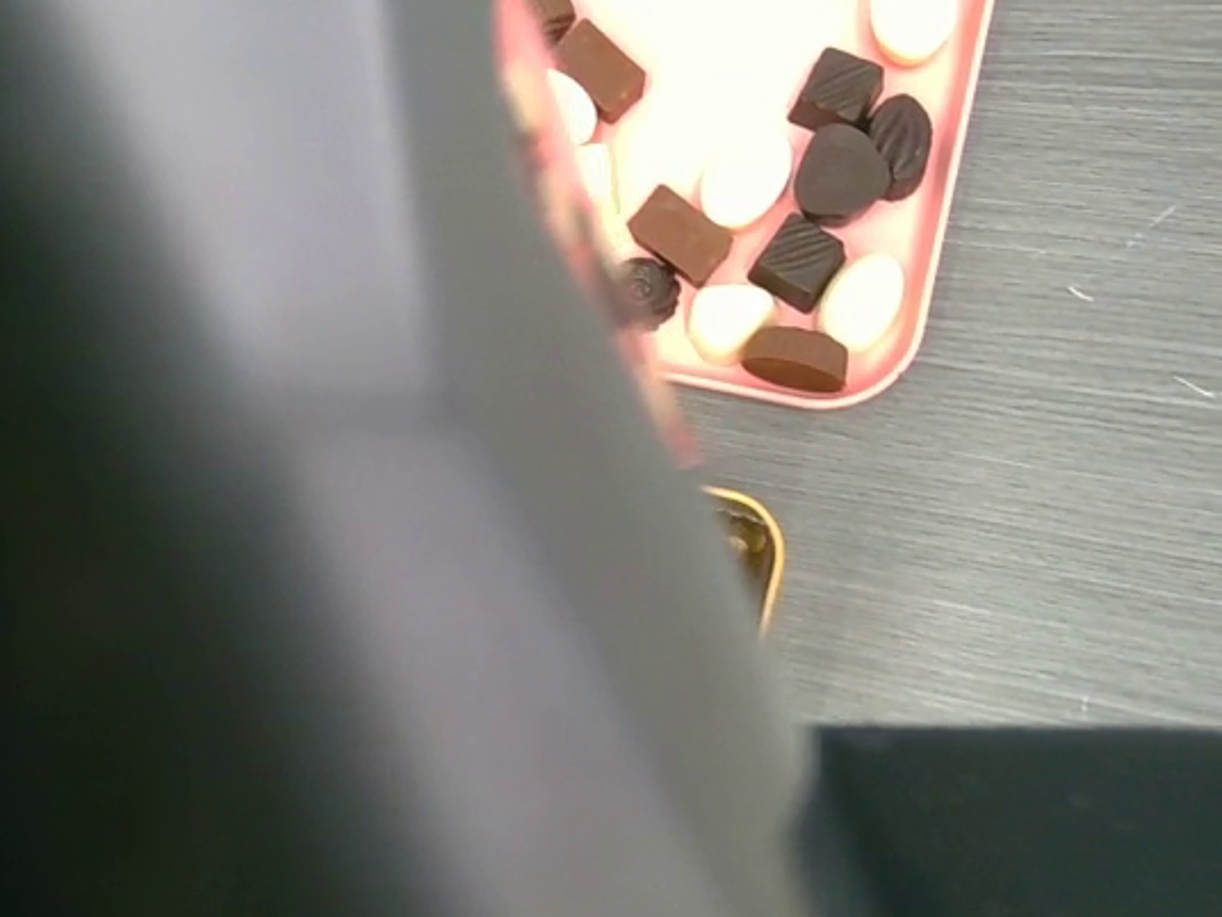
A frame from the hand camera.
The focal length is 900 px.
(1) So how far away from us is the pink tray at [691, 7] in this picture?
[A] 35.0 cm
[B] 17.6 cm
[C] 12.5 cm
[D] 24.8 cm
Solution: A
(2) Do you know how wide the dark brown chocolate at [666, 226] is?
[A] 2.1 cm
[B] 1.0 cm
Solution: A
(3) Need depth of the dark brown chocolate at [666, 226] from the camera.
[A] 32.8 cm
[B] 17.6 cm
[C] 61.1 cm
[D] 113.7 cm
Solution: A
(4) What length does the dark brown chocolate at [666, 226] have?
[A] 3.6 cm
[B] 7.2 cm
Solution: A
